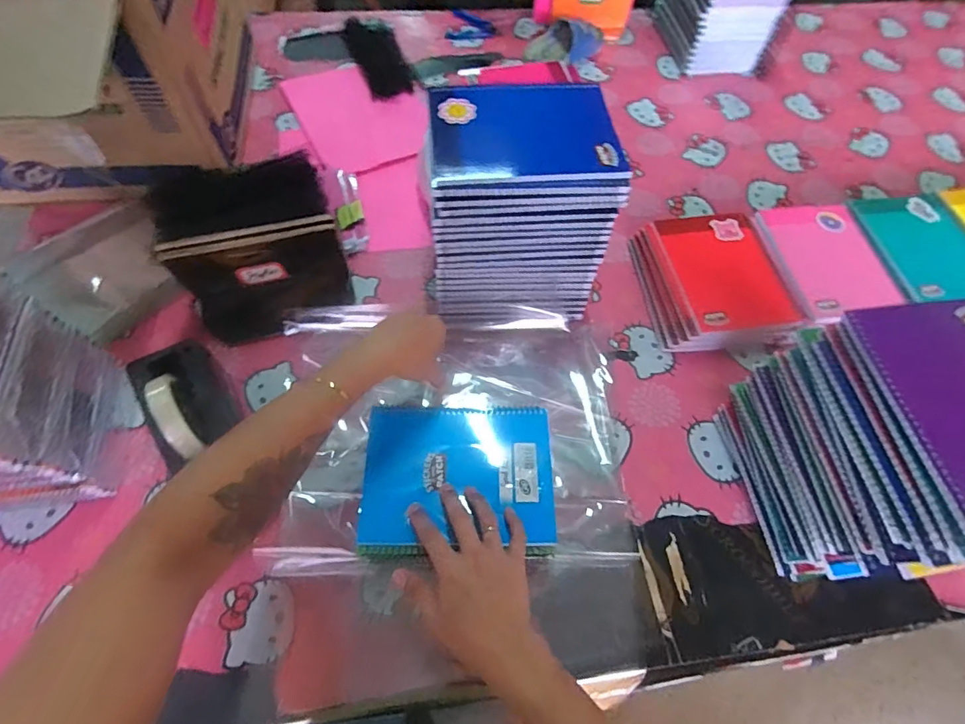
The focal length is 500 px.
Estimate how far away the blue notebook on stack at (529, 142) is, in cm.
52.9
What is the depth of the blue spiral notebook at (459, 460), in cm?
52.6
